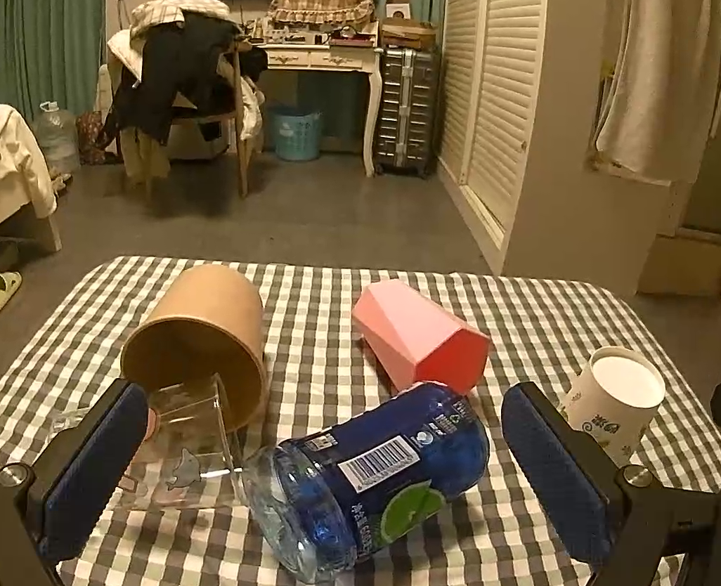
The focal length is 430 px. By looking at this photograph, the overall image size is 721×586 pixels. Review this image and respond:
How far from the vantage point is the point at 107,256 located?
1411 millimetres

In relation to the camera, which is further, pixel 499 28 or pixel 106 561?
pixel 499 28

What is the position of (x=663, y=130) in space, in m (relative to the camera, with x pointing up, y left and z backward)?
(0.485, -0.979, -1.056)

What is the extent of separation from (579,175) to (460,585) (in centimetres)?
130.5

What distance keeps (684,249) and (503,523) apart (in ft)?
5.577

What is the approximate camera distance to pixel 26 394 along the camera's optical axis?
242 millimetres

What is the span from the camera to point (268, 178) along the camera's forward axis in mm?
2198

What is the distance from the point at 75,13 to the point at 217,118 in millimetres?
1924

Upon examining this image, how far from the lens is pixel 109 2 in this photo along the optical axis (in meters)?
2.120

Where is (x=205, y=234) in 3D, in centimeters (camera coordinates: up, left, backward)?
(22.7, 60.8, -161.9)

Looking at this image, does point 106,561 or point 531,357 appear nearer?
point 106,561

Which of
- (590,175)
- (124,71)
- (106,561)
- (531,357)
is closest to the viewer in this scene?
(106,561)

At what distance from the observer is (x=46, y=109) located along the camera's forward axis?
1947 millimetres

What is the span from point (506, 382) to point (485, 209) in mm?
1523

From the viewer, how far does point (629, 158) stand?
112.1cm

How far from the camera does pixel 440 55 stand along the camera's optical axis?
2358mm

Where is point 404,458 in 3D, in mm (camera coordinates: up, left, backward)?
(-74, -20, -183)

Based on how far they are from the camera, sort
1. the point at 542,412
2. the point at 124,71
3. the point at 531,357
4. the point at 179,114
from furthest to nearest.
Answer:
the point at 179,114, the point at 124,71, the point at 531,357, the point at 542,412

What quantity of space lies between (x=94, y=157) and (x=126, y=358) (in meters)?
2.746

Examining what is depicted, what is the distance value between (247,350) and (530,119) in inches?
47.22

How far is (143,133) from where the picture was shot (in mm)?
1623

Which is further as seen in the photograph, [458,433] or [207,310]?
[207,310]

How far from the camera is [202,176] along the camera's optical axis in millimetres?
2166
